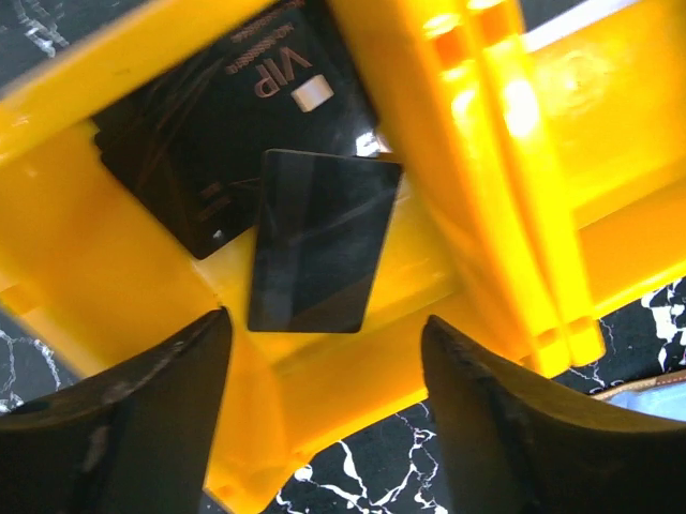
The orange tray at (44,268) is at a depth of 10.6 cm.
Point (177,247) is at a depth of 18.0 cm.
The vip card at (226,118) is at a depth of 16.0 cm.
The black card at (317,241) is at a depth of 19.0 cm.
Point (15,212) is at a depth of 10.3 cm.
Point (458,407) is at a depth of 10.2 cm.
